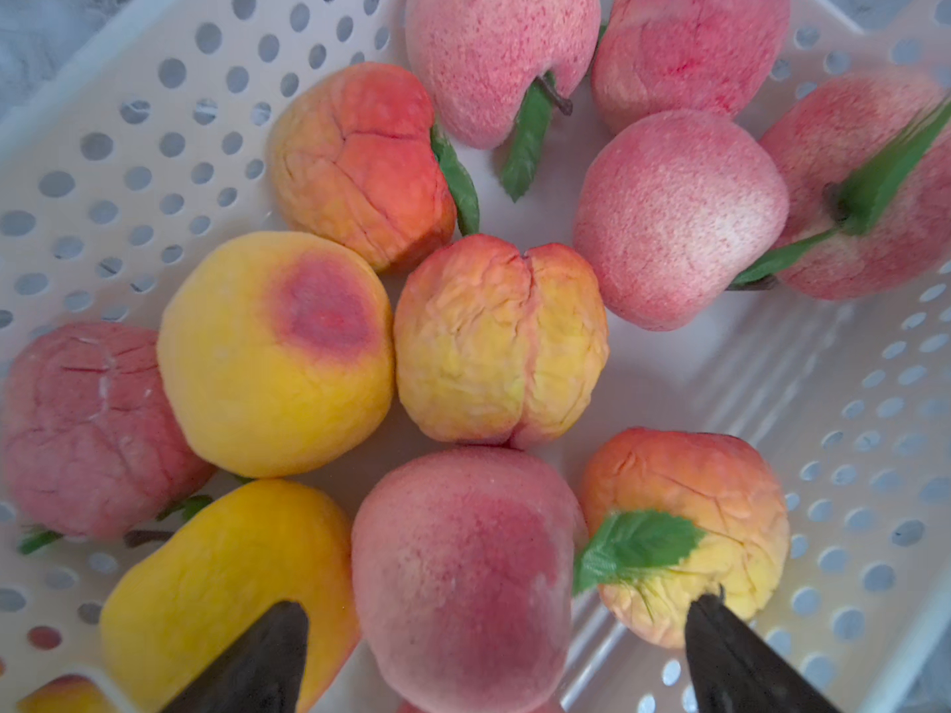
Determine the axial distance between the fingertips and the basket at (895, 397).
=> Looks like 0.072 metres.
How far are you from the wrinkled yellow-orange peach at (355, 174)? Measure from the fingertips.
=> Around 0.122 metres to the wrinkled yellow-orange peach at (355, 174).
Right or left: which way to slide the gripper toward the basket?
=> Right.
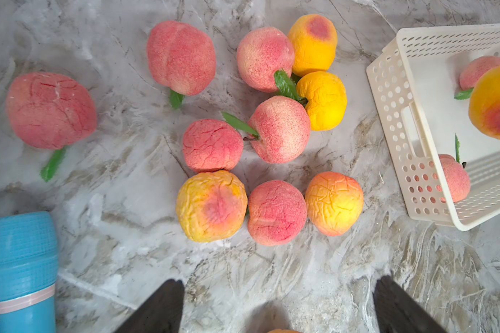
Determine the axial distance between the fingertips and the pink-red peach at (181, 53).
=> Looks like 0.192 metres.
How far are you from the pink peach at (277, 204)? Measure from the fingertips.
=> Around 0.149 metres to the pink peach at (277, 204).
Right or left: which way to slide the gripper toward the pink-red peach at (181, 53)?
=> Left.
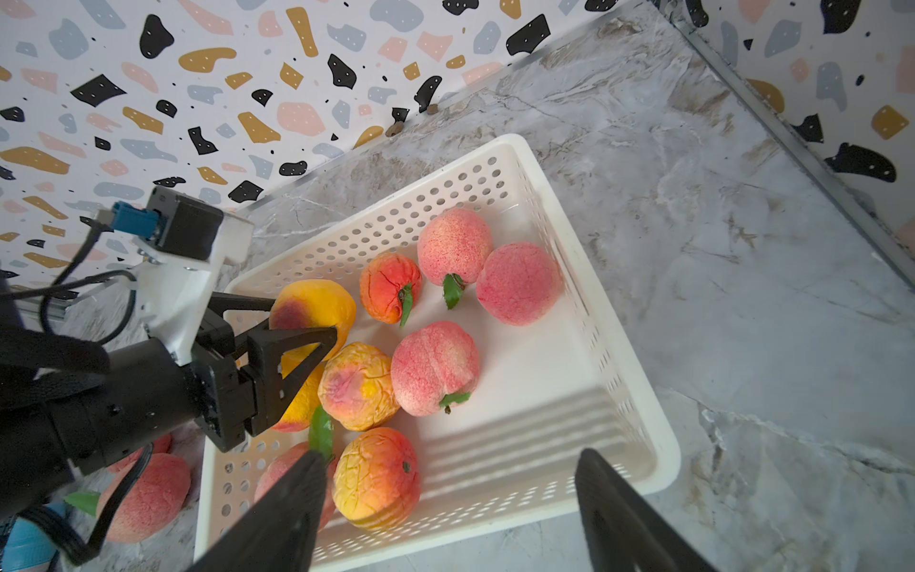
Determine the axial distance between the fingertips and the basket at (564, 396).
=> Looks like 0.135 metres.
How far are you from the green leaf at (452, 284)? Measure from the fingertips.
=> Around 0.213 metres to the green leaf at (452, 284).
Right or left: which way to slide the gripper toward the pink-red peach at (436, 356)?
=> Left.
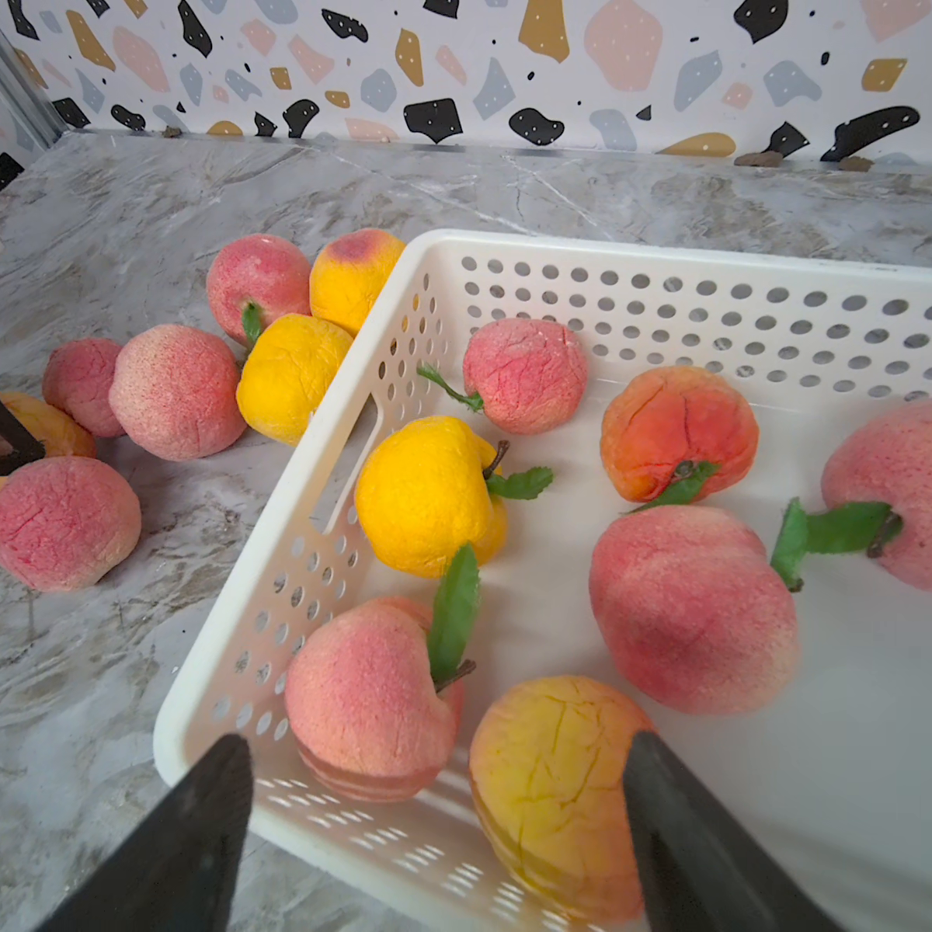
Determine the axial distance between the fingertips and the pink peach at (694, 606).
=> Looks like 0.075 metres.
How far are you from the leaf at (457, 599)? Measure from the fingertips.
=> Around 0.109 metres to the leaf at (457, 599).
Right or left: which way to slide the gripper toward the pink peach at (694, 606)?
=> Right.
